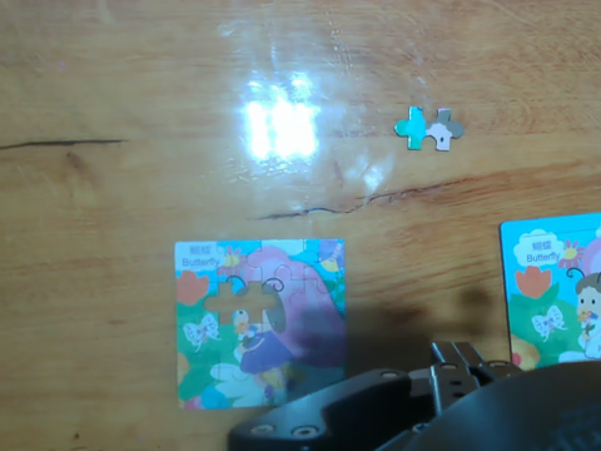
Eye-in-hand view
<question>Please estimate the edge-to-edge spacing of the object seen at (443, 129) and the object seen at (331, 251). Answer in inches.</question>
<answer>3.9 inches</answer>
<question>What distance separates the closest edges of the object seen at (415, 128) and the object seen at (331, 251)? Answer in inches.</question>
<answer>3.3 inches</answer>
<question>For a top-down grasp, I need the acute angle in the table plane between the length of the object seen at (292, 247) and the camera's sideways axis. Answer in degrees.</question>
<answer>0°</answer>
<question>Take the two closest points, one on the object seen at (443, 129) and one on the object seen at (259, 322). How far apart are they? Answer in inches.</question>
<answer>3.9 inches</answer>
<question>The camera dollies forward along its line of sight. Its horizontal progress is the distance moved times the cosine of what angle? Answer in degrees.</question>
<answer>88°</answer>
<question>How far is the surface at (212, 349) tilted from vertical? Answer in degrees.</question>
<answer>88°</answer>
